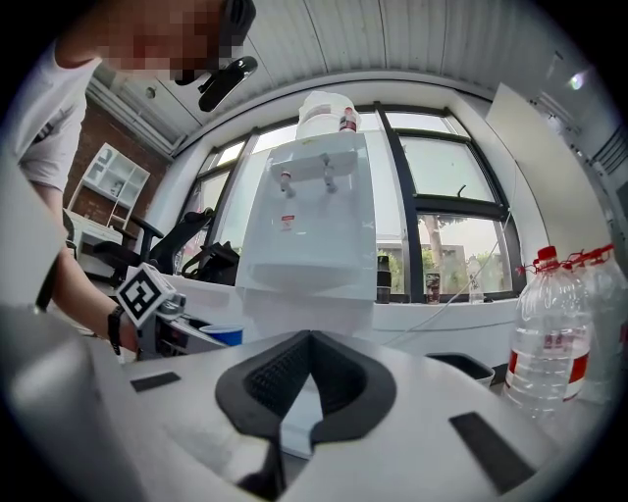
How far is the spot at pixel (213, 192) from where the picture was taken (metres)? 1.704
How far is the spot at pixel (316, 309) from where the picture was taken (metres)? 0.298
How far is the spot at pixel (227, 193) from where the picture was taken (metres)? 1.420
How far is the spot at pixel (183, 201) from where the picture was taken (metres)? 1.666
